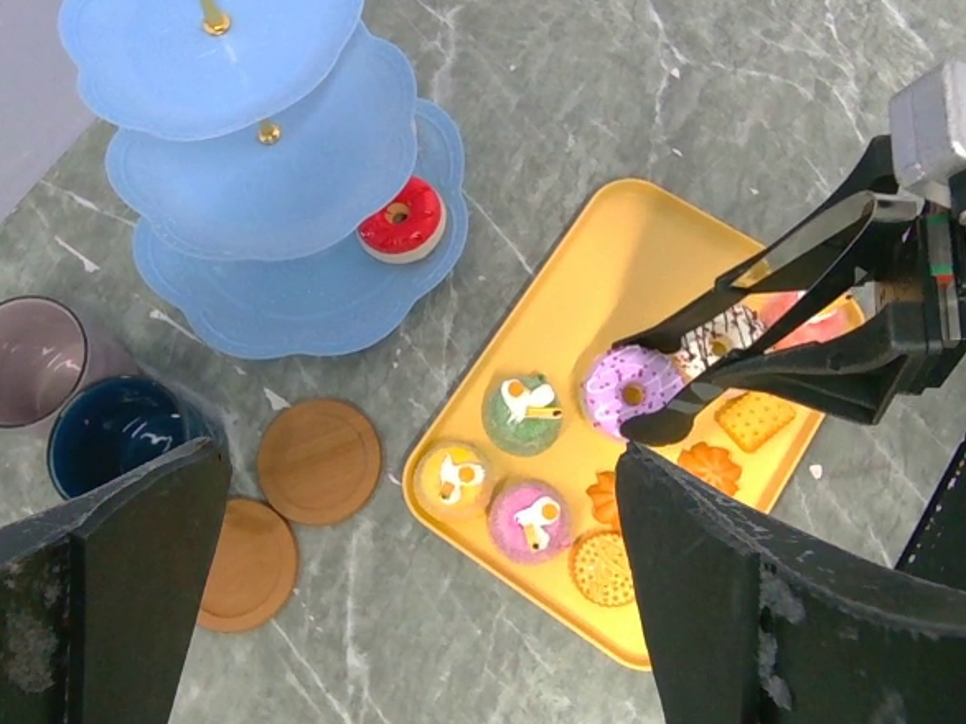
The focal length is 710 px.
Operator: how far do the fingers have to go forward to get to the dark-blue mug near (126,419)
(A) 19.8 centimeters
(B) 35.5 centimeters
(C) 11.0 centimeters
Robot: (A)
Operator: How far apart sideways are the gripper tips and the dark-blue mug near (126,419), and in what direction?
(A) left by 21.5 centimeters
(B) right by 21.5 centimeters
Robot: (A)
